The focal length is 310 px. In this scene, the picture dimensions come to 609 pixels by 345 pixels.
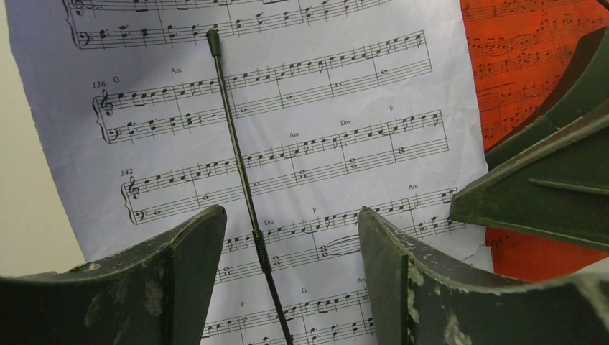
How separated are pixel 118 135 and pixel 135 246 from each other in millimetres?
91

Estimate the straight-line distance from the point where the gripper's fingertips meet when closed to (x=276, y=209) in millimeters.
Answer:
18

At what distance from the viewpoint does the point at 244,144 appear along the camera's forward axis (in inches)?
6.42

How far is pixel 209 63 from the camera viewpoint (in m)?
0.159

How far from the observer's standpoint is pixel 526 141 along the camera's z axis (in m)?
0.160

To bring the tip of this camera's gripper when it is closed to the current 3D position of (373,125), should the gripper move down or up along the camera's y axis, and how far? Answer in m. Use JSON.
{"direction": "up", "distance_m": 0.043}

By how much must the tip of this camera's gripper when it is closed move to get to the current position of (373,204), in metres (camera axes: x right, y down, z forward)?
(0.043, -0.002, 0.015)

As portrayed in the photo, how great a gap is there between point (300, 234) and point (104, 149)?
11.0 centimetres

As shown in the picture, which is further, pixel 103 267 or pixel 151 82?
pixel 151 82

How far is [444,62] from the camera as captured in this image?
0.527ft

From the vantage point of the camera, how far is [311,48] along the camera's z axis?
0.161 meters

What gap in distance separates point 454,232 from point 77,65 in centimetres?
21.1

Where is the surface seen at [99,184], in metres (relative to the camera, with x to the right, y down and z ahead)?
(-0.105, 0.005, 0.158)

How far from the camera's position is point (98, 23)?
0.150 meters

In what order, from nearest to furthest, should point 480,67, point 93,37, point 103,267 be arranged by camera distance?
point 103,267 < point 93,37 < point 480,67

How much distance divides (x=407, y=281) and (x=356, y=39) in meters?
0.128

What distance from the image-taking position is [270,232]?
0.166m

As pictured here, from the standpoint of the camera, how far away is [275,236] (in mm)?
166

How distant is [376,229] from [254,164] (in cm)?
7.8

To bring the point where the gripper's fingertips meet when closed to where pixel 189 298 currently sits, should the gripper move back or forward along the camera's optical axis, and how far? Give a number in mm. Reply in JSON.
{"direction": "back", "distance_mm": 48}

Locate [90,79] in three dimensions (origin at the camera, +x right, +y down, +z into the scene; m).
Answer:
(-0.107, -0.047, 0.153)

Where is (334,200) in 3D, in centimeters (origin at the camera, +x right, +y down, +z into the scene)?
(1.6, 1.4, 16.5)

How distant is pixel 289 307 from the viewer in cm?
16.7

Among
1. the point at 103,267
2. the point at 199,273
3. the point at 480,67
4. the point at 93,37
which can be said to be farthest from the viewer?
the point at 480,67

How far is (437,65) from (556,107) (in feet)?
0.208

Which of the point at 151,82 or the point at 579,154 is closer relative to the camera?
the point at 579,154

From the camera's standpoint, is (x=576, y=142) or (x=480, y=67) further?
(x=480, y=67)
